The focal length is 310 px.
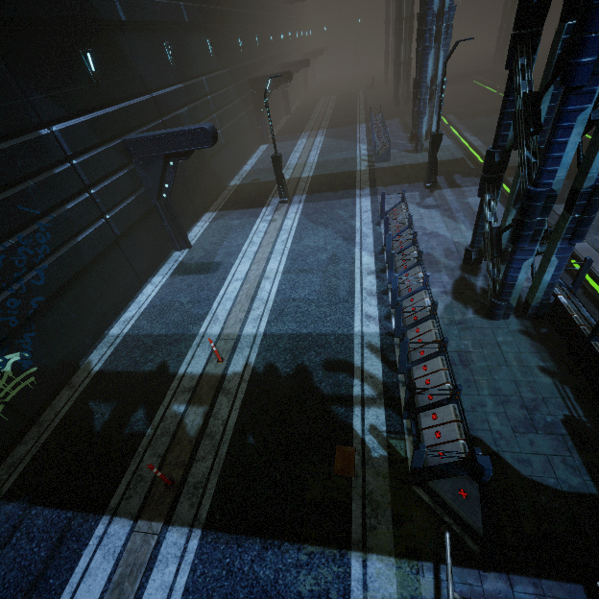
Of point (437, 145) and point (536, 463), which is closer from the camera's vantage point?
point (536, 463)

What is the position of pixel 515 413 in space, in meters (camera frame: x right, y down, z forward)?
(4.58, 2.42, 6.52)

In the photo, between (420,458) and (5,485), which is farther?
(5,485)

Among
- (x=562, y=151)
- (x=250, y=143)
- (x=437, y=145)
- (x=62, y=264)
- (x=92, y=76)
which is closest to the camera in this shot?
(x=562, y=151)

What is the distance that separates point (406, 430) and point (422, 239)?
7998mm

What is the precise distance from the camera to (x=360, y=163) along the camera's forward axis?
1996 cm

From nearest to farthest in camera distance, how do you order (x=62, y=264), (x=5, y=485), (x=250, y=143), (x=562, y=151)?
(x=562, y=151) < (x=5, y=485) < (x=62, y=264) < (x=250, y=143)

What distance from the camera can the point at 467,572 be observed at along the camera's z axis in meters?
4.79

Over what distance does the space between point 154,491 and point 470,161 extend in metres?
23.3

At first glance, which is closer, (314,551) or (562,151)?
(314,551)

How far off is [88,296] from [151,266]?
3.39m

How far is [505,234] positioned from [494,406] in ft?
18.2

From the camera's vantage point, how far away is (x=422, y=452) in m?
5.12

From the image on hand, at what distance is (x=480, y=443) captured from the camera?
20.3ft

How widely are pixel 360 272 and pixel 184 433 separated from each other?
297 inches

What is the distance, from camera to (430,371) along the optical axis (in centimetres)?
694

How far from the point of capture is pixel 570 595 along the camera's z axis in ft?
14.6

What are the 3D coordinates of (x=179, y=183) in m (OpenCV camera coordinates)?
(-6.10, -5.85, 15.57)

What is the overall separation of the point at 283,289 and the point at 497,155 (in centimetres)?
733

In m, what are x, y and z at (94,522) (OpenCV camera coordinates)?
(-4.18, 4.55, 6.20)

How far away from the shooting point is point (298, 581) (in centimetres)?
503

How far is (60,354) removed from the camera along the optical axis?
30.4 ft

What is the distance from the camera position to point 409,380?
7.32 meters
